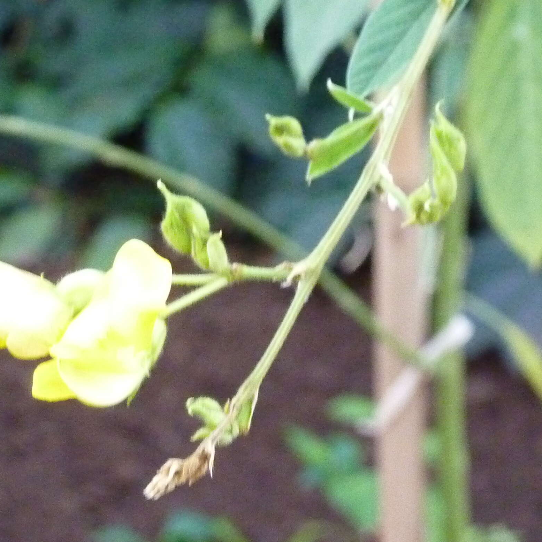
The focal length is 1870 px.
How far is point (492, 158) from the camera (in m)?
0.485
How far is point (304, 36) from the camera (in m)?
0.424
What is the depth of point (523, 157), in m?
0.485
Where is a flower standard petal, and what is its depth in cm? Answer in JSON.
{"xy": [13, 306], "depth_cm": 27.6}
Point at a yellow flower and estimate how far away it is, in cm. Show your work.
Pixel: (111, 334)
Opposite edges: (65, 400), (160, 256)
Span in pixels = √((160 − 65)² + (400 − 256)²) = 173 px
Physical span ≈ 2.5 cm
Depth = focal length × physical span ÷ span in pixels = 1870 × 2.5 ÷ 173 = 27.0 cm
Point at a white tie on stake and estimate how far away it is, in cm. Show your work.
Pixel: (415, 374)
Opposite edges: (365, 433), (468, 316)
Span in pixels = √((468 − 365)² + (433 − 316)²) = 156 px
Physical span ≈ 4.4 cm
Depth = focal length × physical span ÷ span in pixels = 1870 × 4.4 ÷ 156 = 52.7 cm
